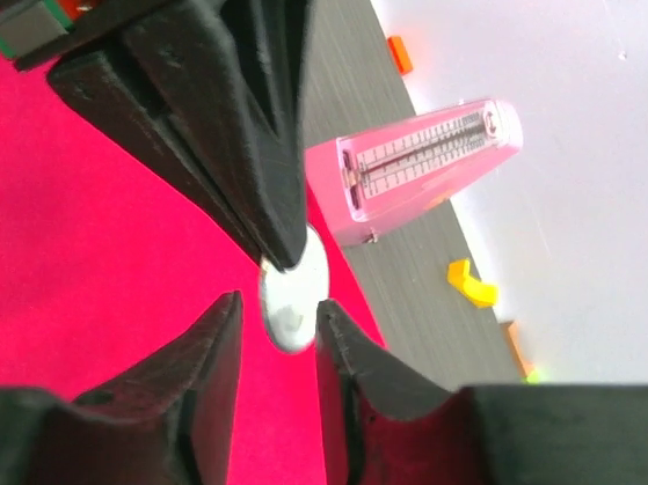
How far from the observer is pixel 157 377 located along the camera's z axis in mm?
81

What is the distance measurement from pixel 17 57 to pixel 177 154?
4.3 cm

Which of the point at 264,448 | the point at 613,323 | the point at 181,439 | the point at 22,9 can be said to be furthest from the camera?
the point at 613,323

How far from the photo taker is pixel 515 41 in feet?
2.037

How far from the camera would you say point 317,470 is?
1.378 ft

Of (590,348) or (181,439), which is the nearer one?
(181,439)

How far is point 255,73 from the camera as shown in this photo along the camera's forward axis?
0.130 metres

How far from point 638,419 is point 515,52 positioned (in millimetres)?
670

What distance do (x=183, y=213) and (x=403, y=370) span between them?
0.334 metres

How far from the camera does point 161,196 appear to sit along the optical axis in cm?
38.6

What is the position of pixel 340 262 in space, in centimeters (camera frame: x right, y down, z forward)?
(1.4, 1.9, 47.1)

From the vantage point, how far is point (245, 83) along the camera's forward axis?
13.1cm

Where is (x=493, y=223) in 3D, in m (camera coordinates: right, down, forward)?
(0.228, -0.025, 0.699)

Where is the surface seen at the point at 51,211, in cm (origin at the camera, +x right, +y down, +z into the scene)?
(-18.4, -2.1, 32.4)

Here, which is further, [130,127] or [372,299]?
[372,299]

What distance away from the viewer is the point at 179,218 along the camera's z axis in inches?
15.40

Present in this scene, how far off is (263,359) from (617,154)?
46.4cm

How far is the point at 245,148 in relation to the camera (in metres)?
0.121

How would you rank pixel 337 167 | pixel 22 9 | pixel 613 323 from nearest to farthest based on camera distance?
pixel 22 9 < pixel 337 167 < pixel 613 323

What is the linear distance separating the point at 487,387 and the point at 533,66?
2.175ft

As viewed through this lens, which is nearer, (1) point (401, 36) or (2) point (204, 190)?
(2) point (204, 190)

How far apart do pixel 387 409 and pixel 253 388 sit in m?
0.348

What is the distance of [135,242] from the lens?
1.182ft
